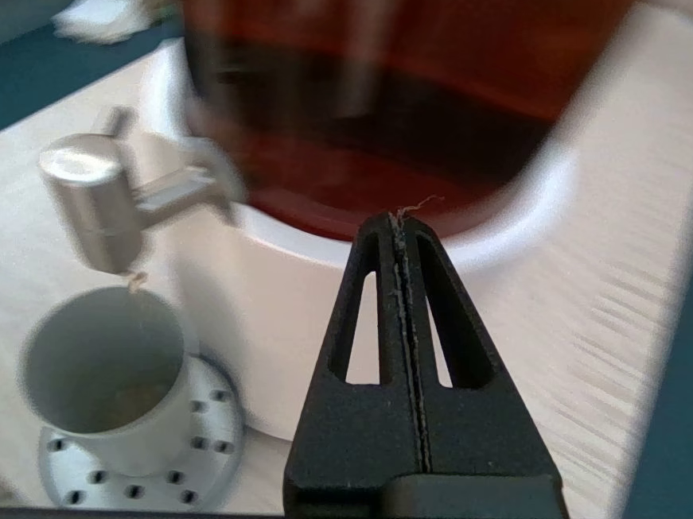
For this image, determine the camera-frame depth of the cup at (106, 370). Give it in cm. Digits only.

28.9

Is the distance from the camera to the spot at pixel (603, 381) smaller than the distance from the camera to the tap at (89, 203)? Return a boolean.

False

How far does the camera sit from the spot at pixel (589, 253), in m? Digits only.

0.508

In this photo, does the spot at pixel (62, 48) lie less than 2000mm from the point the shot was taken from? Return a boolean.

True

